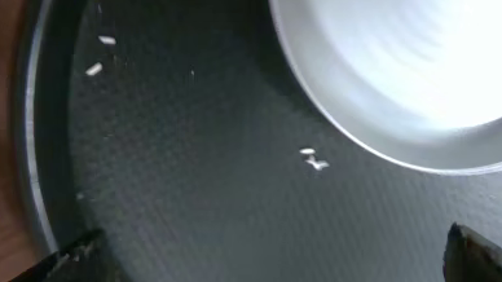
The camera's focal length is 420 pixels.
Along the camera's viewing axis, the round black tray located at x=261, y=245 is 0.210 meters out.
The TCP must translate sideways to align with the round black tray, by 0.009 meters to the left.
